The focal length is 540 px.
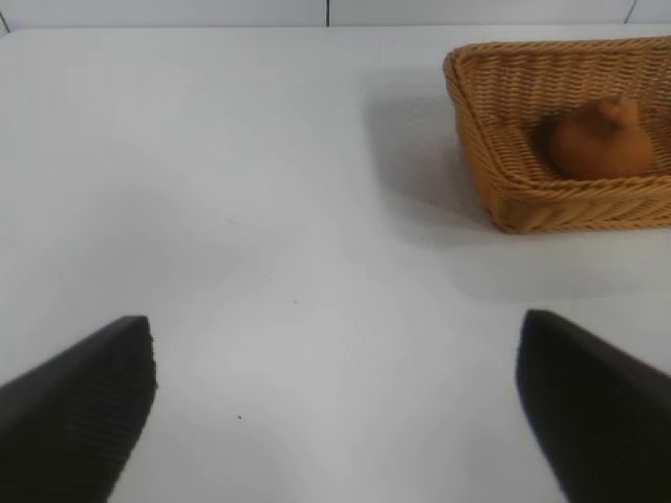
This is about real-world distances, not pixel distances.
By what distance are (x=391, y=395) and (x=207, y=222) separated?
8.69 inches

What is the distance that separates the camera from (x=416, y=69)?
0.638 meters

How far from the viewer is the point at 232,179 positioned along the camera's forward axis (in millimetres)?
514

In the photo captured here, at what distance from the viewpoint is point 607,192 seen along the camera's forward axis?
0.388 metres

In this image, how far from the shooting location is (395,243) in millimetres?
471

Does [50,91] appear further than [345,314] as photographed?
Yes

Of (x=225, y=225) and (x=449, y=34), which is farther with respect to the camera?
(x=449, y=34)

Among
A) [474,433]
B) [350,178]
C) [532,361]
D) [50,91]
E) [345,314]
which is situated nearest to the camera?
[532,361]

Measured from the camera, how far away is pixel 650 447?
0.078 metres

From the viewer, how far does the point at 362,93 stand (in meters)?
0.605

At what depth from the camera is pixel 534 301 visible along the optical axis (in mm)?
439

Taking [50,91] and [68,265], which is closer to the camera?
[68,265]

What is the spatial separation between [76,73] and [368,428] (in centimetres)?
50.6

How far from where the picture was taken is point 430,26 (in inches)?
27.52

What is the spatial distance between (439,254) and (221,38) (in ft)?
1.315

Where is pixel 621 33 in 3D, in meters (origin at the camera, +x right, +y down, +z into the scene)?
(0.363, -0.267, 0.711)

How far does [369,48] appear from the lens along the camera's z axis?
0.662 metres

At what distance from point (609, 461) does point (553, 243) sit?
41.4 cm

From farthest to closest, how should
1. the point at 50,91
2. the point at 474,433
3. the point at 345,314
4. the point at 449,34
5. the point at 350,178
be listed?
the point at 449,34 > the point at 50,91 > the point at 350,178 > the point at 345,314 > the point at 474,433

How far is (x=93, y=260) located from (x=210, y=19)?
1.215ft

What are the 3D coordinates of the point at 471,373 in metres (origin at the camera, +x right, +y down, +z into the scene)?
(0.094, 0.099, 0.397)

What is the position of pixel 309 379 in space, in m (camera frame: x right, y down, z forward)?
(-0.023, 0.102, 0.390)

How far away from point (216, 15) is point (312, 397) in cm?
50.4
